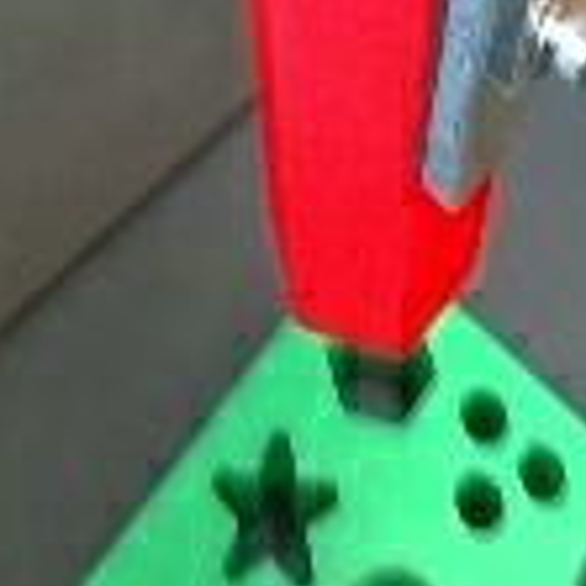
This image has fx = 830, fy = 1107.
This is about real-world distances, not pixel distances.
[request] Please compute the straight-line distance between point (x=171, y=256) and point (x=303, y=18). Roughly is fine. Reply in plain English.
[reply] Roughly 36 cm.
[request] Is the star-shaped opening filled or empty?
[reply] It is empty.
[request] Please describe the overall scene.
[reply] A red, flat-sided object is positioned above a green board that has holes of various shapes cut into it. A grey metallic part is visible beside the red object, and the board rests on a dark grey surface.
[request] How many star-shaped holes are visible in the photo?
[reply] One star-shaped hole.
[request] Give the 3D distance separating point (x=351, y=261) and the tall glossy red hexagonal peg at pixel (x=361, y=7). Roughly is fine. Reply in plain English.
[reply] About 5 cm apart.
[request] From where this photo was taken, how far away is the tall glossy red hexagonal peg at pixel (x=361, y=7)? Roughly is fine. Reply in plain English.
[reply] Roughly 12 cm.
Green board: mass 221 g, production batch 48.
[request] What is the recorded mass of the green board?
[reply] The recorded mass of the green board is 221 g.
